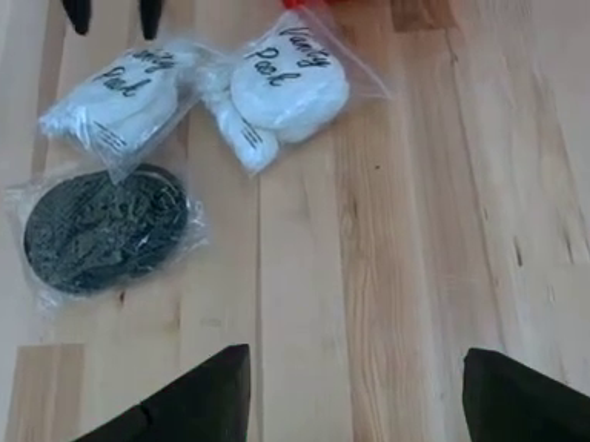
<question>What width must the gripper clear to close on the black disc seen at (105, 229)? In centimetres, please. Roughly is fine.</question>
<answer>About 10 cm.</answer>
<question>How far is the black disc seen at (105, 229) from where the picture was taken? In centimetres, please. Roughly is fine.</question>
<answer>About 28 cm.</answer>
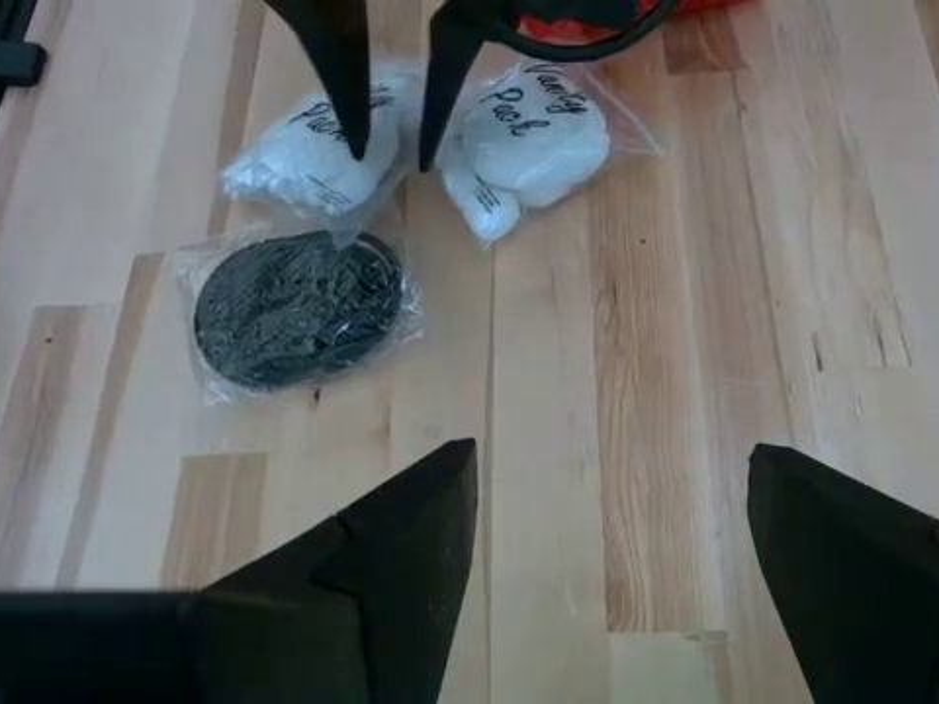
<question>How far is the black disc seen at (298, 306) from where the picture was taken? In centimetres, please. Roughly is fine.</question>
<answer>About 28 cm.</answer>
